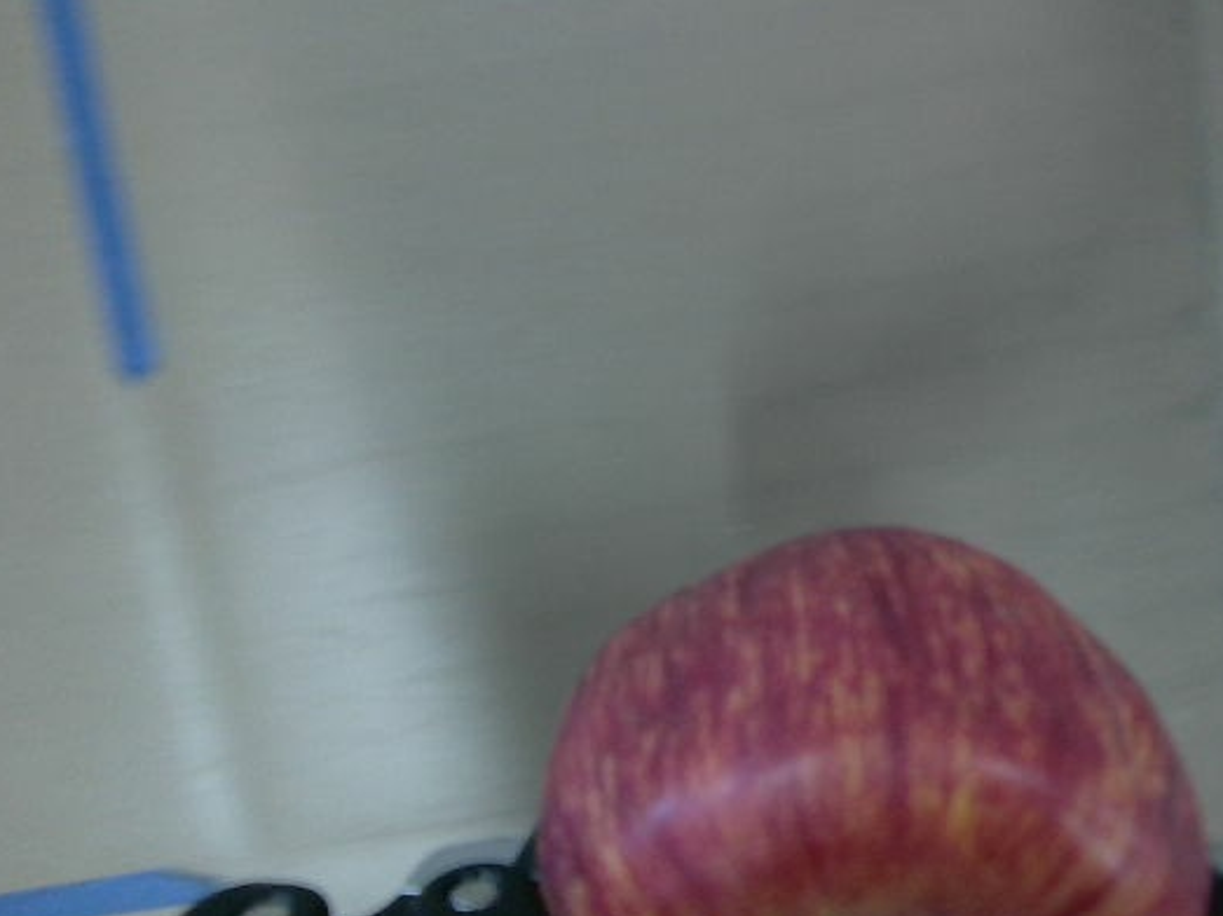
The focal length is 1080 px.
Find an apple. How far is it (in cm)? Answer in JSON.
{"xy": [858, 764], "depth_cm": 8.9}
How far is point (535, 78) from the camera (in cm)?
20.9
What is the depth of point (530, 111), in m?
0.210
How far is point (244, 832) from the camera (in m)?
0.233
